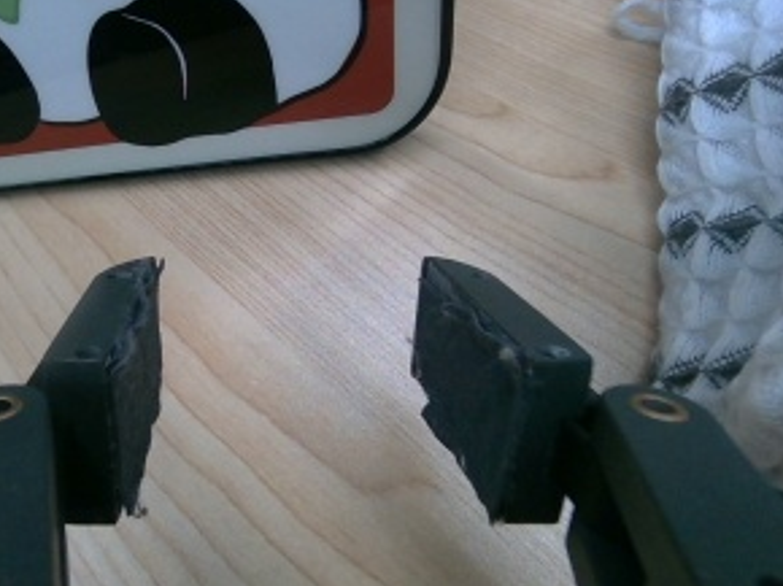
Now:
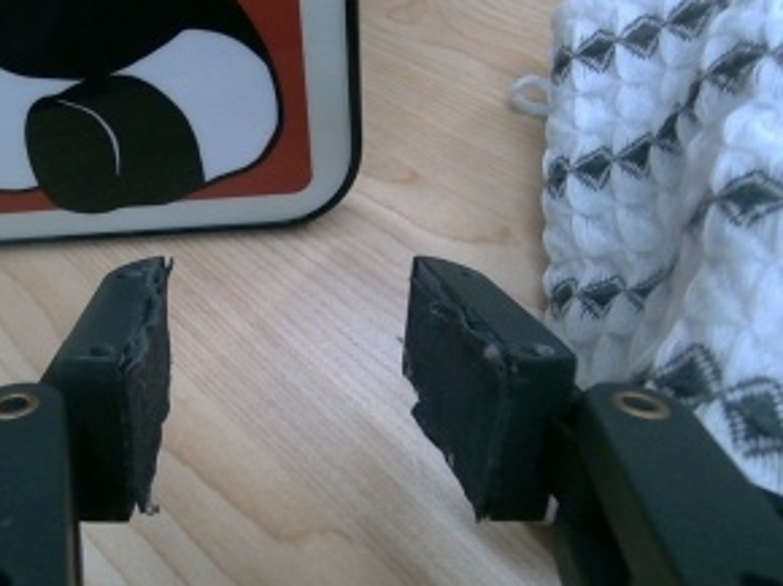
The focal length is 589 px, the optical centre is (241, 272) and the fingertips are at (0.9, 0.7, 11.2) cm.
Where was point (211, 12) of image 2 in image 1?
out of view
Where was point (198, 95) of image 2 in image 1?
out of view
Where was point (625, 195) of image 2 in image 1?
[766, 115]
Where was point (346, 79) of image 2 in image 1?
out of view
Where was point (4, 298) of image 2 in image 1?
[64, 242]
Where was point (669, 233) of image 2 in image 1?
out of view
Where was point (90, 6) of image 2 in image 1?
out of view
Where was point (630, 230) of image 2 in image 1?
[773, 154]
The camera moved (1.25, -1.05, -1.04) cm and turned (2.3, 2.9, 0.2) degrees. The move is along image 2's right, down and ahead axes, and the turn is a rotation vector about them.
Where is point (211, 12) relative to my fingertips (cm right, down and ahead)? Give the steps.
Match in image 1: out of view, so can't triangulate
Depth by eye: about 13.7 cm
Right of the camera = (x - centre x) * depth / focal length = (211 - 241) * 13.7 / 589 = -0.7 cm
Down from the camera = (y - centre y) * depth / focal length = (12 - 272) * 13.7 / 589 = -6.0 cm
Offset = (right, down, depth) - fingertips = (-0.7, -6.0, 13.7) - (0.9, 0.7, 11.2) = (-1.6, -6.7, 2.5) cm
Would closing now pinch that exact spot? no
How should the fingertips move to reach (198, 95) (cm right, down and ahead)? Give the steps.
Match in image 1: out of view, so can't triangulate
Depth by eye: about 15.3 cm
Right of the camera = (x - centre x) * depth / focal length = (198 - 241) * 15.3 / 589 = -1.1 cm
Down from the camera = (y - centre y) * depth / focal length = (95 - 272) * 15.3 / 589 = -4.6 cm
Offset = (right, down, depth) - fingertips = (-1.1, -4.6, 15.3) - (0.9, 0.7, 11.2) = (-2.0, -5.3, 4.1) cm
Would closing now pinch that exact spot? no
